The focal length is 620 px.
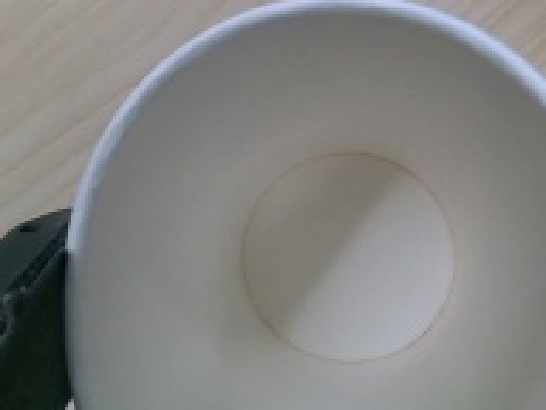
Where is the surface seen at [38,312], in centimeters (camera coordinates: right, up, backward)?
(-2.9, -1.3, -7.6)

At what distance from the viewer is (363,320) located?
4.92 inches

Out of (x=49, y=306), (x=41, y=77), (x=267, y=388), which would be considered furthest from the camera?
(x=41, y=77)

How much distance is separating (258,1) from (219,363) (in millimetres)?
158

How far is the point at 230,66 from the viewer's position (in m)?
0.086

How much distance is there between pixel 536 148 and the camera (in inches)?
3.25

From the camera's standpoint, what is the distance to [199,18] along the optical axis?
22.5 centimetres

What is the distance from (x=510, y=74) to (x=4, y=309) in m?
0.067

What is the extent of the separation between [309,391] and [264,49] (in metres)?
0.062

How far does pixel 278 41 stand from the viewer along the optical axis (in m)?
0.085

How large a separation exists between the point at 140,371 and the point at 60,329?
15mm

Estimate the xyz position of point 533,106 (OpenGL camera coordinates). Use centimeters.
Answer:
(3.3, 1.3, -7.9)

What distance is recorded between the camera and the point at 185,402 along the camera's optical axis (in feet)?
0.315

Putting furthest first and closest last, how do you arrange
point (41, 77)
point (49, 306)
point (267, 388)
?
point (41, 77), point (267, 388), point (49, 306)

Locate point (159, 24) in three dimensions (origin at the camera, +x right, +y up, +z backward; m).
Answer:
(-0.042, 0.067, -0.225)

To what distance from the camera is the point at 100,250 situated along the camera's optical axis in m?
0.087

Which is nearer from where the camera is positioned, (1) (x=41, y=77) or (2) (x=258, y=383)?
(2) (x=258, y=383)

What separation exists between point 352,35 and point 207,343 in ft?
0.189

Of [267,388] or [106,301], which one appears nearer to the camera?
[106,301]

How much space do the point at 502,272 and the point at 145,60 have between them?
0.161 m

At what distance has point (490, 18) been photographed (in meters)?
0.222

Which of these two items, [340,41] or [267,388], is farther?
[267,388]

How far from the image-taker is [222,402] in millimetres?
100
